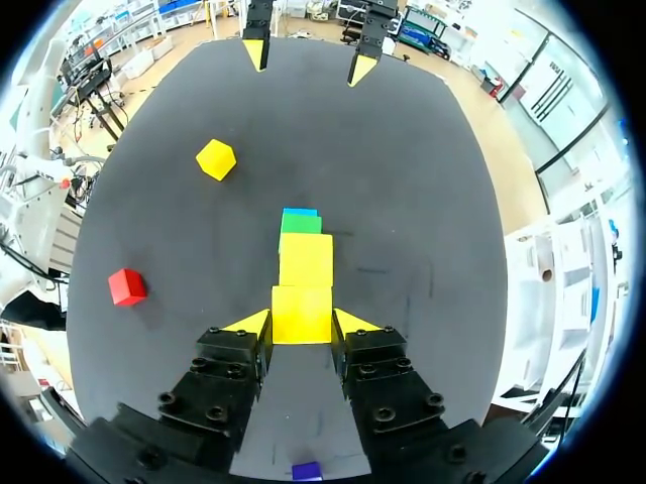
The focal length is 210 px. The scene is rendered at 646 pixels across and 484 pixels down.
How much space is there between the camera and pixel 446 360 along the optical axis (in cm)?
18.4

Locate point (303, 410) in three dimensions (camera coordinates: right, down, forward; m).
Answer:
(-0.006, 0.175, 0.159)

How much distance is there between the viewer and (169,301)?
178mm

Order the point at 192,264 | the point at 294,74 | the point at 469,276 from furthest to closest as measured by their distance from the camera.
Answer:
1. the point at 294,74
2. the point at 469,276
3. the point at 192,264

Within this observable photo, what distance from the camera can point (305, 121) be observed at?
10.32 inches

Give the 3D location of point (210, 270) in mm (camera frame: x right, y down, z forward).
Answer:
(-98, 35, 193)

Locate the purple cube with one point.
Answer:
[307,471]

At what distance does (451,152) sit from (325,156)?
227 millimetres

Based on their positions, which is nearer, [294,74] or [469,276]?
[469,276]

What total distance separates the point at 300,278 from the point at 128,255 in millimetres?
221

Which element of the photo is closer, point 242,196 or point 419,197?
point 242,196

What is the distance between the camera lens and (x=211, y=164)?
0.649 ft

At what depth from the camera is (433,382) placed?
0.175 meters

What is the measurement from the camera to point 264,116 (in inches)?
10.19

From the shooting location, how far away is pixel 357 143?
0.849 ft

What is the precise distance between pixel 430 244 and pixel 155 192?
0.341 m

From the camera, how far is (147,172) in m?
0.217

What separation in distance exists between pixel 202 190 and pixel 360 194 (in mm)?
181
